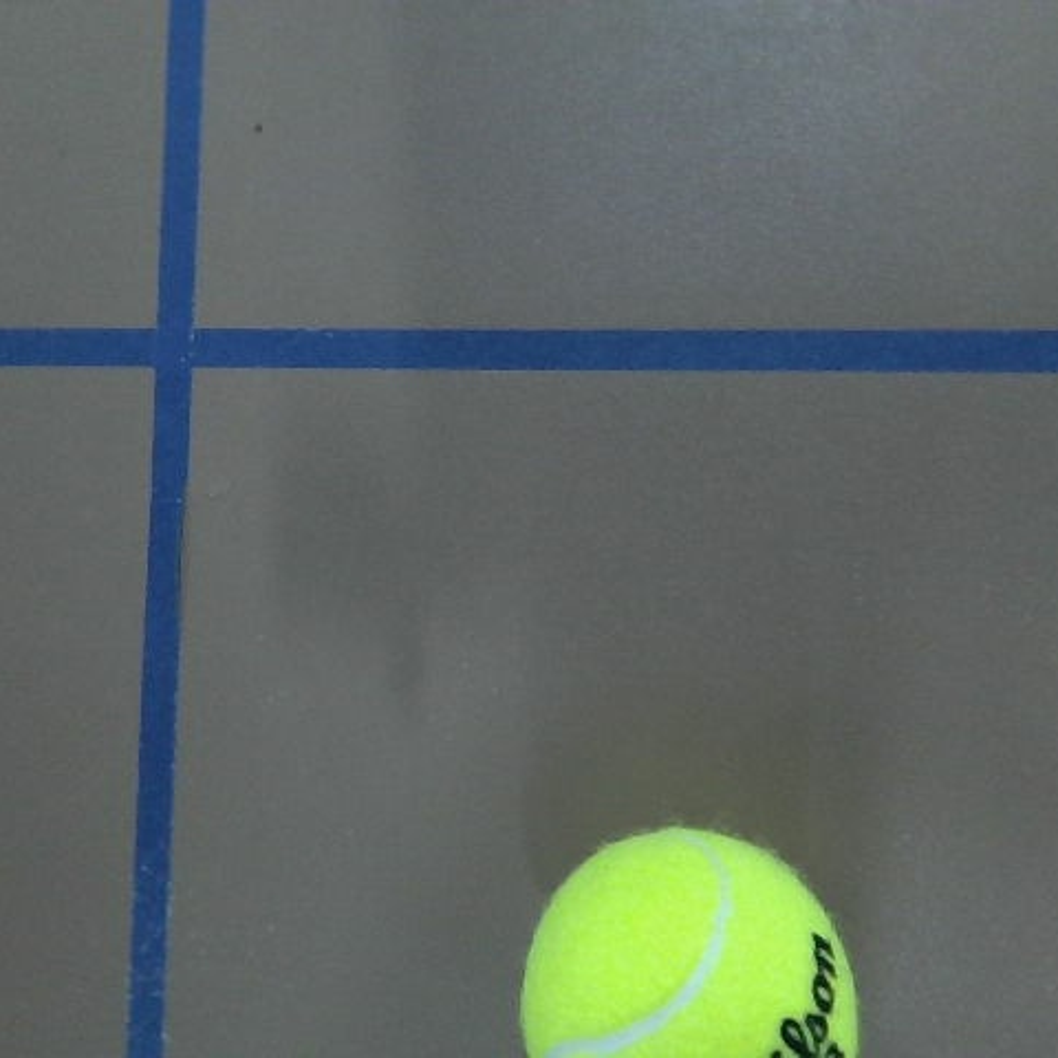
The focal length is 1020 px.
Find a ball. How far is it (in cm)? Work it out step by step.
Location: (682, 946)
Edges: (534, 942), (840, 942)
Span in the image = 840 - 534 = 306 px
Real span: about 5.8 cm
Depth = focal length * real span / span in the image = 1020 * 5.8 / 306 = 19.3 cm
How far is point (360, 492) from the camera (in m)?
0.239
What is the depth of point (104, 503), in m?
0.244
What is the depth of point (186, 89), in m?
0.243
